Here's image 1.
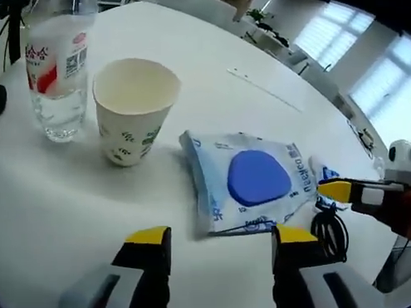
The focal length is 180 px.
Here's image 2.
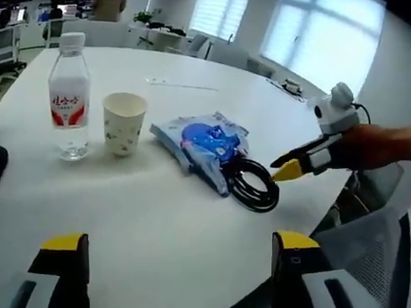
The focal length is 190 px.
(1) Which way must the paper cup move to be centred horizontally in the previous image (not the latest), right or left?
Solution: right
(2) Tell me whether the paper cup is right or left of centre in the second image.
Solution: left
